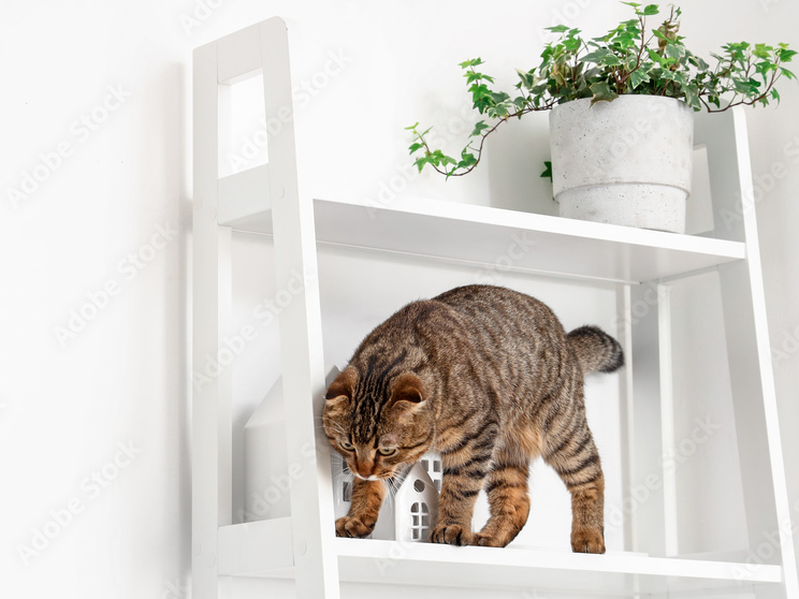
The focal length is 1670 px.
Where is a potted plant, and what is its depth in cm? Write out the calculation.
Location: (616, 115)
Opposite edges: (417, 160), (794, 76)
Size in the image = √((794 − 417)² + (160 − 76)²) = 386 px
Physical size ≈ 47.4 cm
Depth = focal length × physical size ÷ size in the image = 1670 × 47.4 ÷ 386 = 205.1 cm
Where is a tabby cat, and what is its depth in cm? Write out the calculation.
Location: (473, 411)
Opposite edges: (324, 407), (584, 415)
Size in the image = √((584 − 324)² + (415 − 407)²) = 260 px
Physical size ≈ 29.7 cm
Depth = focal length × physical size ÷ size in the image = 1670 × 29.7 ÷ 260 = 190.8 cm
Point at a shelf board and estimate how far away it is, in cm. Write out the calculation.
Location: (488, 565)
Opposite edges: (221, 552), (775, 582)
Size in the image = √((775 − 221)² + (582 − 552)²) = 555 px
Physical size ≈ 62.6 cm
Depth = focal length × physical size ÷ size in the image = 1670 × 62.6 ÷ 555 = 188.4 cm
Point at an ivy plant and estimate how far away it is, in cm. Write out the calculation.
Location: (613, 78)
Opposite edges: (407, 127), (787, 46)
Size in the image = √((787 − 407)² + (127 − 46)²) = 389 px
Physical size ≈ 48.3 cm
Depth = focal length × physical size ÷ size in the image = 1670 × 48.3 ÷ 389 = 207.4 cm
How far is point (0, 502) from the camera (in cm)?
181.5
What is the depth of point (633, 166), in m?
2.024
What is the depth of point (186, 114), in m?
1.986
